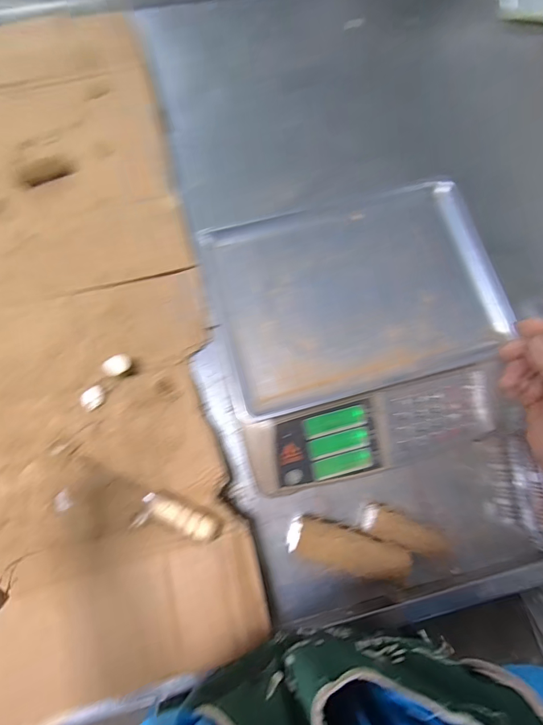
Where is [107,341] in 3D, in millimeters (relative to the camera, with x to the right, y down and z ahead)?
(-233, -29, 541)

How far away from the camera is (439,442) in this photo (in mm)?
487

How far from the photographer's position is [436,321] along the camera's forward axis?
0.457m

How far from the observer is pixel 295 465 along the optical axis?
1.536ft

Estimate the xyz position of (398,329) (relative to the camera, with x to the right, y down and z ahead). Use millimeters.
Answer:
(153, -40, 462)

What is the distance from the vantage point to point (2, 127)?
1.925ft

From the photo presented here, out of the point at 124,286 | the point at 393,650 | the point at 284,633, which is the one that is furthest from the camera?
the point at 124,286

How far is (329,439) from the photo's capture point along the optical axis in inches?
18.81

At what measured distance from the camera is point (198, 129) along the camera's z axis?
0.626 meters

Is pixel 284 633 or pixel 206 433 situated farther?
pixel 206 433

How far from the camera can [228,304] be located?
44.9cm

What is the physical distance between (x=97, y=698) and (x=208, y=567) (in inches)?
6.55

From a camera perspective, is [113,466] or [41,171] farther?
[41,171]

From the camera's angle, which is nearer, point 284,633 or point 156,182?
point 284,633

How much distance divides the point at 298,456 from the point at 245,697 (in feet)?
0.752

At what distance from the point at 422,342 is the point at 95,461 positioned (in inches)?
17.18

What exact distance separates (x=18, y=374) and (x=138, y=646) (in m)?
0.370

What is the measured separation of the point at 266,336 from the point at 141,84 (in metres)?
0.498

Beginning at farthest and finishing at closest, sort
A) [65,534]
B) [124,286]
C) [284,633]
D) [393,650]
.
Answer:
[124,286] → [65,534] → [284,633] → [393,650]

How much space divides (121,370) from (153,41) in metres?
0.549

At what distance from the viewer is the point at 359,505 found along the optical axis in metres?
0.508

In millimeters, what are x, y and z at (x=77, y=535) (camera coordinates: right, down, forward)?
(-235, 209, 461)

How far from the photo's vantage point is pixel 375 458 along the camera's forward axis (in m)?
0.482
